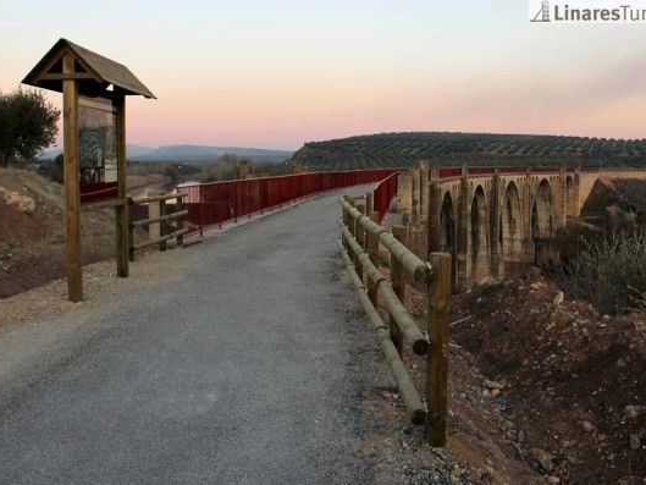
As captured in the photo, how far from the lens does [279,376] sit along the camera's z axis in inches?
222

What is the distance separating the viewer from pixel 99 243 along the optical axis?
16.6 metres

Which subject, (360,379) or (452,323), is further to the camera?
(452,323)

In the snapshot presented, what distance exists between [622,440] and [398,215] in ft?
53.2

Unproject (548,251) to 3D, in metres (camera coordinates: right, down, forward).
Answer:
(21.06, 0.80, 59.28)

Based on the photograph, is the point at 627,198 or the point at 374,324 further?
the point at 627,198

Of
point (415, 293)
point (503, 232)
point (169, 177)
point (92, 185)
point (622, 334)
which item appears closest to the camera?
point (622, 334)

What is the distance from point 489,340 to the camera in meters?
8.68

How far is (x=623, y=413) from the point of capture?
5450mm

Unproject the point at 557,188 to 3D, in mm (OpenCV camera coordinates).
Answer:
(24954, -5717, 67678)

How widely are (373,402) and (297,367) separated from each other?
1077 mm

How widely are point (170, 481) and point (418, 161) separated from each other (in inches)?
896

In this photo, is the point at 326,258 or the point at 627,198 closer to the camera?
the point at 326,258

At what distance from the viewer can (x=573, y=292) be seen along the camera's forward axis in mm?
14052

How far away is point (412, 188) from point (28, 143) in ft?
48.4

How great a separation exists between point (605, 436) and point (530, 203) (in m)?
55.3

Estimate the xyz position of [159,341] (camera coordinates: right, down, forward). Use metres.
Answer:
(-1.74, 1.05, 6.81)

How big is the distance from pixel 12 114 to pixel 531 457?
23.1m

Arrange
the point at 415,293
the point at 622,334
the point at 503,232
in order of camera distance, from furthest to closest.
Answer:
1. the point at 503,232
2. the point at 415,293
3. the point at 622,334

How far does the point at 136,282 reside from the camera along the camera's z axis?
1012 centimetres

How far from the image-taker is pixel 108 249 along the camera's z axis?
16136mm

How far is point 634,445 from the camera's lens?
4.93m

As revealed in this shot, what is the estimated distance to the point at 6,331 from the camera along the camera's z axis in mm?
7441
